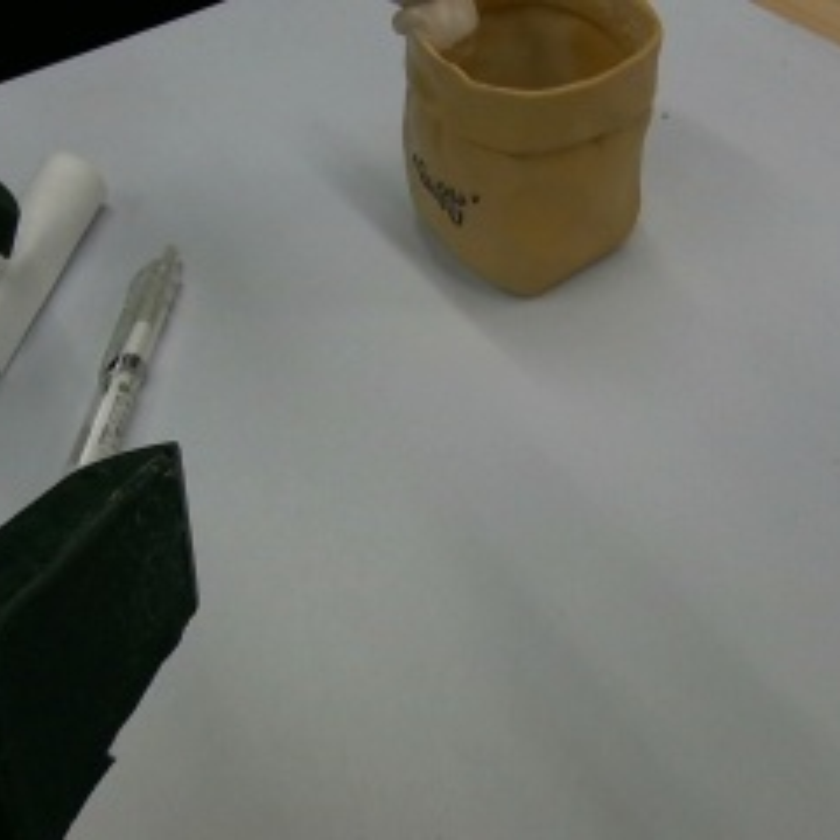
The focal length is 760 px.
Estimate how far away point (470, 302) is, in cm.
26.0
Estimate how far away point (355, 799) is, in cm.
17.3
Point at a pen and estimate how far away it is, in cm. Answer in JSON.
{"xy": [155, 285], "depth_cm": 26.4}
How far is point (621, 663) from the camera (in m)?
0.19
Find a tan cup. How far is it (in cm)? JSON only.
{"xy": [530, 99], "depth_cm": 20.1}
